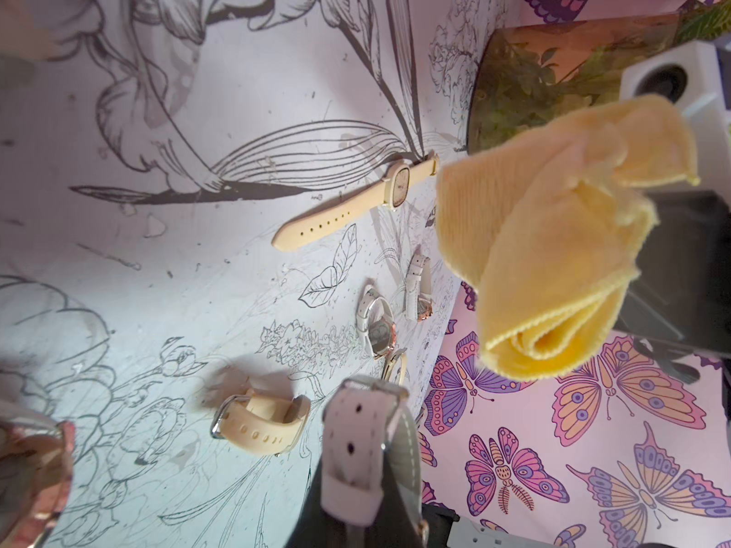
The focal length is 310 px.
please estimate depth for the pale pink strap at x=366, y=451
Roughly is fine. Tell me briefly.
Its depth is about 7 centimetres.
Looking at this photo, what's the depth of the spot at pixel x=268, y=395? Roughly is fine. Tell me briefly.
Close to 19 centimetres.
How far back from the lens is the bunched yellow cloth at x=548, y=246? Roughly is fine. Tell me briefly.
Roughly 11 centimetres from the viewpoint.
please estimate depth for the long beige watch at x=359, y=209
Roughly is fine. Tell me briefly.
Roughly 21 centimetres.
